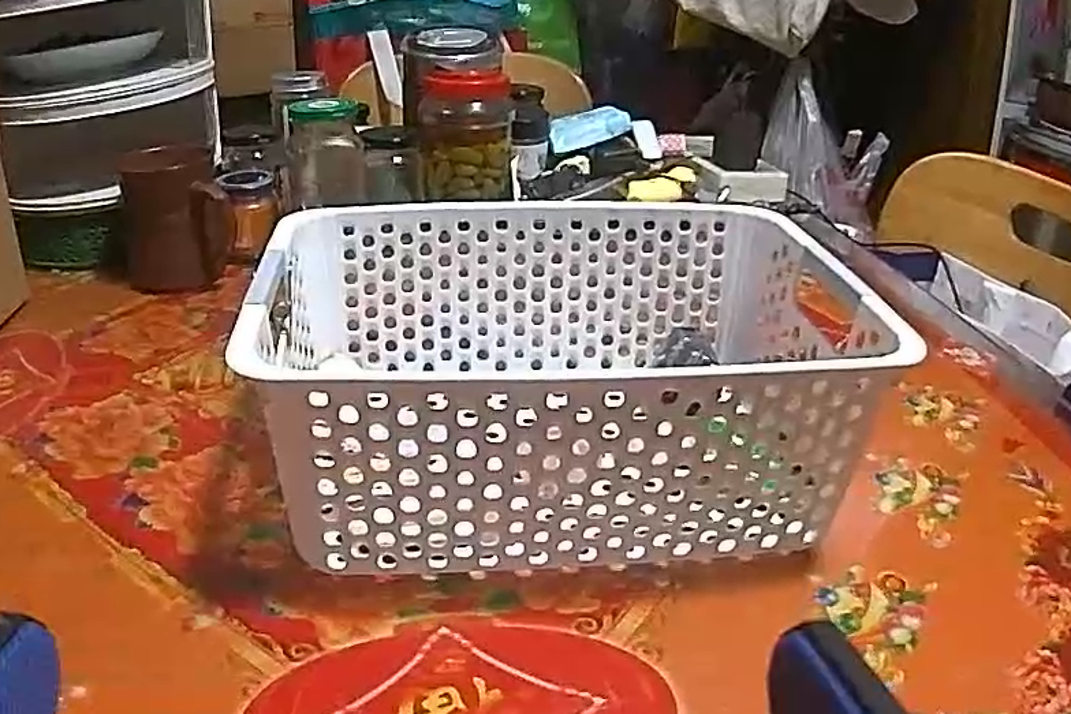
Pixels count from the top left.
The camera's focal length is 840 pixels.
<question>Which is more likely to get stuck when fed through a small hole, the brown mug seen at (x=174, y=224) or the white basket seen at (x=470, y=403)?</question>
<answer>The white basket</answer>
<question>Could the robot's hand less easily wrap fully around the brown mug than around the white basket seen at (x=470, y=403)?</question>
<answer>No</answer>
